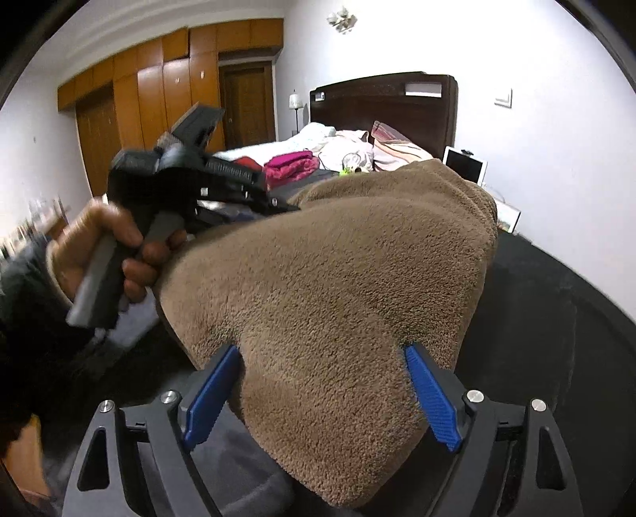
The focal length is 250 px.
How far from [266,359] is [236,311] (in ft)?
0.091

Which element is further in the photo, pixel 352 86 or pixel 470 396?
pixel 352 86

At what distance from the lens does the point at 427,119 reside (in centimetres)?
94.3

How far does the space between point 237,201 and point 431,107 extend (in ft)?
3.964

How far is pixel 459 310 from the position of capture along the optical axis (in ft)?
0.367

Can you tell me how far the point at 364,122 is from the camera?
54.81 inches

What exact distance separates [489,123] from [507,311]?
97.3cm

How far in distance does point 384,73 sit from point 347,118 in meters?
0.533

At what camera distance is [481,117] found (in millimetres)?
702

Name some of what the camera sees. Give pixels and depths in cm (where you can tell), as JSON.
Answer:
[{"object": "tablet", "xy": [465, 165], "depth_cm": 73.4}, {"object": "door", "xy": [249, 105], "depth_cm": 311.5}, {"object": "bed", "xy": [549, 318]}, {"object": "dark wooden headboard", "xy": [382, 103], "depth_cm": 118.1}, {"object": "lamp", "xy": [295, 103], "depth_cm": 208.0}, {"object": "wooden wardrobe", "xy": [131, 115]}]

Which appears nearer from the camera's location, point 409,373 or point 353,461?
point 353,461

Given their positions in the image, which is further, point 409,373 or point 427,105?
point 427,105

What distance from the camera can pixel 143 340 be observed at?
0.185 metres

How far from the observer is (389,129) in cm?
115.4

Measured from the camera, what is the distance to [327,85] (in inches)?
64.92

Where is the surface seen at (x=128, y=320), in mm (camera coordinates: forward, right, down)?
(205, -215, 44)

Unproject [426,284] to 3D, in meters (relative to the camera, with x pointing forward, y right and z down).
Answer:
(0.114, 0.052, 0.002)

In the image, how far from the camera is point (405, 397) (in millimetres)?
90
